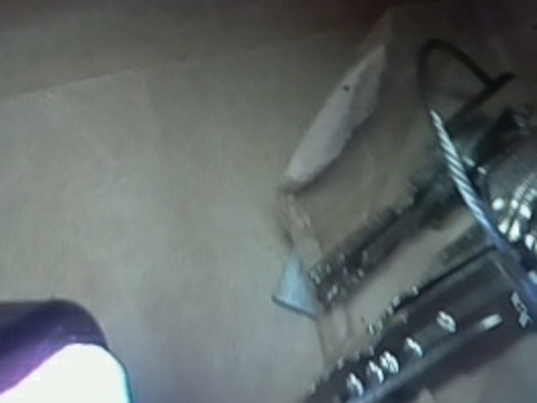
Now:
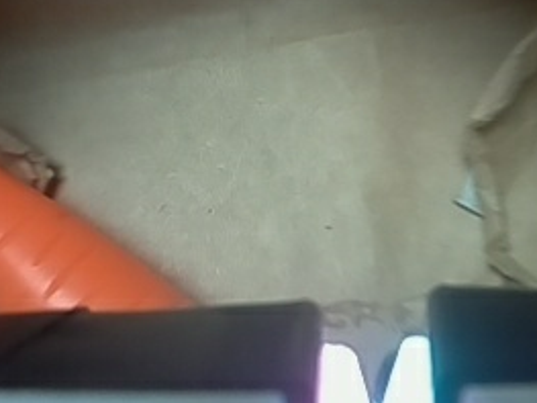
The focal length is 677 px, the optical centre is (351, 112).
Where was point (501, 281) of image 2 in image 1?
out of view
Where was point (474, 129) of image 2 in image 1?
[293, 193]
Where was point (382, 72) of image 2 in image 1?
[162, 127]
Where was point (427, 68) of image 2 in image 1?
[225, 118]
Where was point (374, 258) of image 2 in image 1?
[165, 401]
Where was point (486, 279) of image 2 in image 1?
out of view
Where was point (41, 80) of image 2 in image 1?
out of view
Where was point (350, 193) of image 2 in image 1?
[122, 306]
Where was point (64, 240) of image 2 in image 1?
out of view
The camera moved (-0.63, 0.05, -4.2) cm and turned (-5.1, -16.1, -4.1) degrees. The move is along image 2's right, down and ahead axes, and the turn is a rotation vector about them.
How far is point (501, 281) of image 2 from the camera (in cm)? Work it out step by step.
In image 1: out of view, so can't triangulate
Estimated depth ≈ 14.7 cm
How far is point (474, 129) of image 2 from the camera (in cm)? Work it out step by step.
In image 1: (293, 193)
Lens distortion: small
Corrected for the turn = (293, 193) rotated by (5.1, 16.1, 4.1) degrees = (481, 135)
Shift in x = 481 - 474 = 7 px, too small to triangulate
Estimated depth ≈ 15.3 cm
